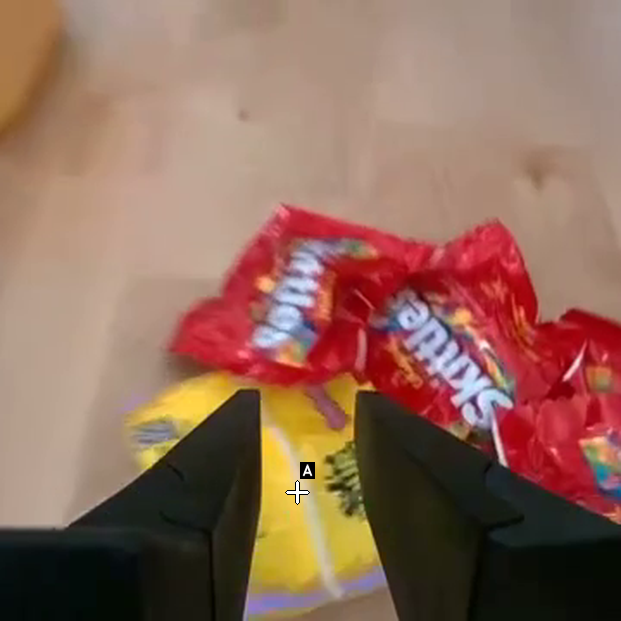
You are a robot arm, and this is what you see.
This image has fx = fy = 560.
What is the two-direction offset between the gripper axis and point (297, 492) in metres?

Left by 0.001 m, then down by 0.046 m.

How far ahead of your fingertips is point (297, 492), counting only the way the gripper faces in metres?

About 0.036 m.

